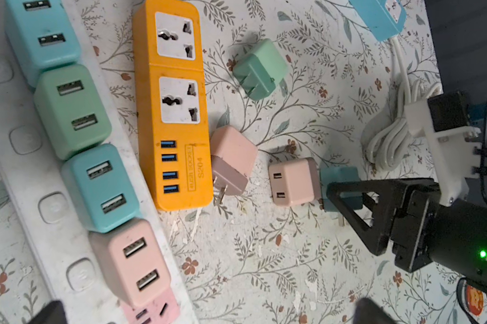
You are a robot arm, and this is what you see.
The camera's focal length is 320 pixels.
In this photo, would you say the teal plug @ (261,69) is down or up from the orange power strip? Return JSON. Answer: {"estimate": "up"}
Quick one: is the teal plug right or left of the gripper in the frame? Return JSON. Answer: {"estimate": "right"}
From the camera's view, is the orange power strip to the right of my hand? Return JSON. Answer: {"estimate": false}
